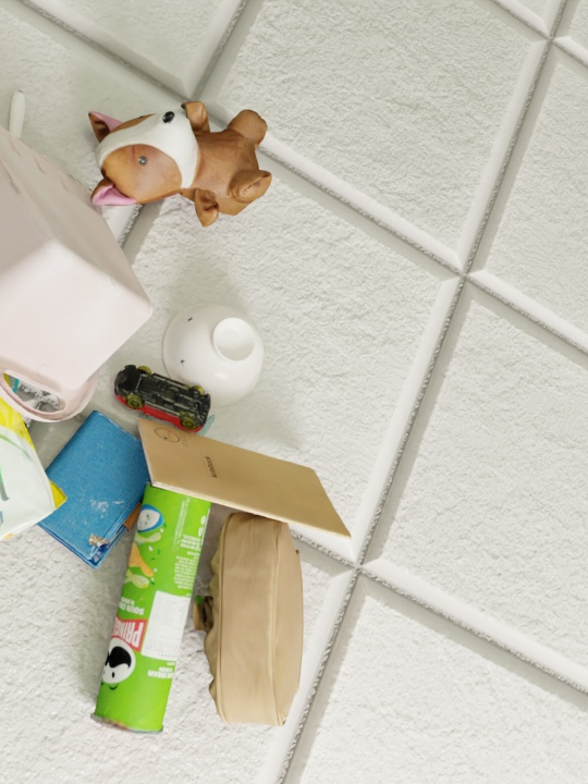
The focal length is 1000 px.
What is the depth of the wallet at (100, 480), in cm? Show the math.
Opposite edges: (135, 437), (56, 540)
Real size ≈ 13.2 cm
Size in pixels = √((135 - 56)² + (540 - 437)²) = 130 px
Distance from the camera = focal length × real size / size in pixels = 1000 × 13.2 / 130 = 101.5 cm
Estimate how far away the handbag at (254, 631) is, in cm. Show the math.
Opposite edges: (248, 512), (248, 723)
Real size ≈ 21.0 cm
Size in pixels = 723 - 512 = 211 px
Distance from the camera = focal length × real size / size in pixels = 1000 × 21.0 / 211 = 99.5 cm
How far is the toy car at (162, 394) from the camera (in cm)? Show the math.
Opposite edges: (114, 378), (209, 415)
Real size ≈ 10.8 cm
Size in pixels = √((209 - 114)² + (415 - 378)²) = 102 px
Distance from the camera = focal length × real size / size in pixels = 1000 × 10.8 / 102 = 105.9 cm
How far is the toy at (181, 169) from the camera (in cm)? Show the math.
Opposite edges: (100, 174), (270, 174)
Real size ≈ 18.4 cm
Size in pixels = 270 - 100 = 170 px
Distance from the camera = focal length × real size / size in pixels = 1000 × 18.4 / 170 = 108.2 cm
